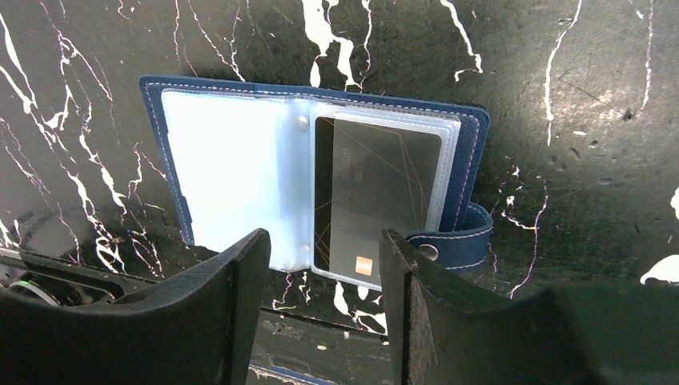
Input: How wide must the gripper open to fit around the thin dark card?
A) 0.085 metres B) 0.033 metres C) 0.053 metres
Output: C
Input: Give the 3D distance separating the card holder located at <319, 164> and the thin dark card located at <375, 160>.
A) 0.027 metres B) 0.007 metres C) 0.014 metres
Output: A
